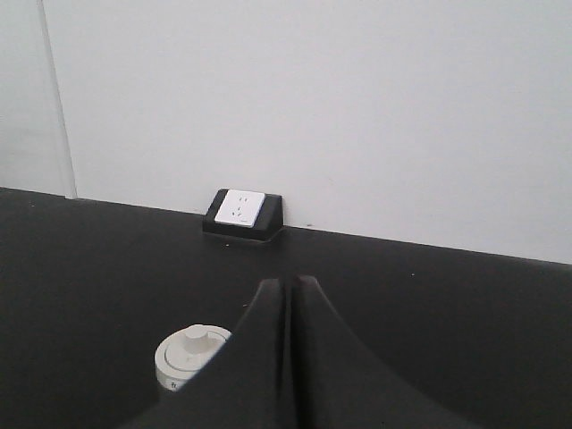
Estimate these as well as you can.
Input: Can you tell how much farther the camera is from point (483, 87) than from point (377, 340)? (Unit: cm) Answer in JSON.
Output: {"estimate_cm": 14.8}
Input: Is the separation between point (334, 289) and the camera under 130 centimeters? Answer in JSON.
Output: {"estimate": true}
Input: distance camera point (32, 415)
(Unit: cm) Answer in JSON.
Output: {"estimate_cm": 46.4}
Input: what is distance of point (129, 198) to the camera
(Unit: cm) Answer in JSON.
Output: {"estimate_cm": 107.7}
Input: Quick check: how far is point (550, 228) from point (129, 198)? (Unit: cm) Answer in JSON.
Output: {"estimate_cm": 89.5}
